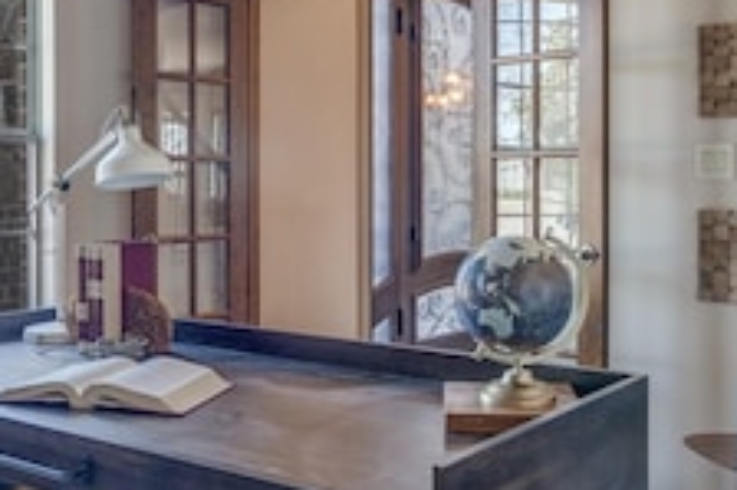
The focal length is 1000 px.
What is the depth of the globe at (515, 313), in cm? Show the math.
Opposite edges: (523, 235), (523, 412)
True size ≈ 29.0 cm
Apparent size = 412 - 235 = 177 px
Depth = focal length · true size / apparent size = 1000 · 29.0 / 177 = 163.8 cm
